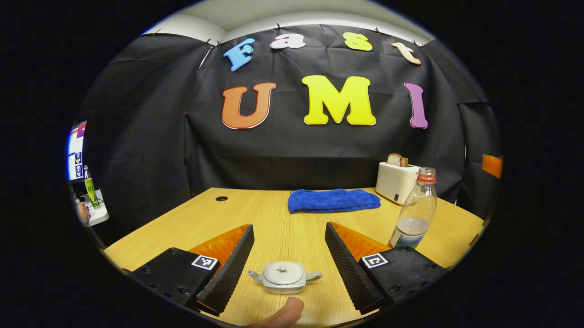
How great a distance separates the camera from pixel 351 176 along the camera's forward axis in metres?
0.63

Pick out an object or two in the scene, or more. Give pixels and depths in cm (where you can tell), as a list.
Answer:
- blue cloth (334, 200): 46.7 cm
- wooden table (191, 223): 32.5 cm
- lit screen (75, 150)
- white toaster (396, 182): 42.7 cm
- green bottle (89, 187)

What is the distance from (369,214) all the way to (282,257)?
31.5cm

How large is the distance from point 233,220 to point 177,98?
0.86 metres

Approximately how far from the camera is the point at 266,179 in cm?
67.7

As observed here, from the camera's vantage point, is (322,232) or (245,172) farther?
(245,172)

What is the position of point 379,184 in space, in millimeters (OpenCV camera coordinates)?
(391, 88, 553)

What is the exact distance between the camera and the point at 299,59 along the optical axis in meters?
0.60

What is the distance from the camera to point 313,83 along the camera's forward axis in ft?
1.95

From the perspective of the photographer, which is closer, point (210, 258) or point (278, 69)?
point (210, 258)

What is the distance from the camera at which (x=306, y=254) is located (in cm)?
24.5

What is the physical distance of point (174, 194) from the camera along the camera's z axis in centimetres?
62.3

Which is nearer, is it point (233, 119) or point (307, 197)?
point (307, 197)

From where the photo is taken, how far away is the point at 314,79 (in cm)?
59.2

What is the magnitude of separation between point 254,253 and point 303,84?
0.77 metres

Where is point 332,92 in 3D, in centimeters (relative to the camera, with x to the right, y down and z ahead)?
(19.9, -39.5, 58.3)

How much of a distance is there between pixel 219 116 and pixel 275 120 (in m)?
0.33

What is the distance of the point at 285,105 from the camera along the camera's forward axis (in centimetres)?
63.7
